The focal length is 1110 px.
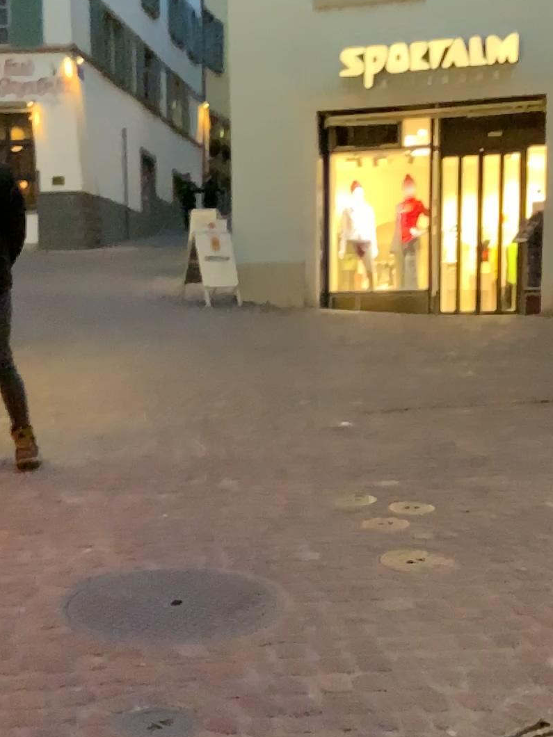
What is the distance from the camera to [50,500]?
473 cm

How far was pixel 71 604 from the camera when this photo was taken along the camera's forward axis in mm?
3490

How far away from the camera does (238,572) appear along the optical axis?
380 centimetres

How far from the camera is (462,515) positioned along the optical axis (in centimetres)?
449

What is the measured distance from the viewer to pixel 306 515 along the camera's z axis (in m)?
4.50

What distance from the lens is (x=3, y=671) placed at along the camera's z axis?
296 centimetres

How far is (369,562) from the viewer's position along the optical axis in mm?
3911
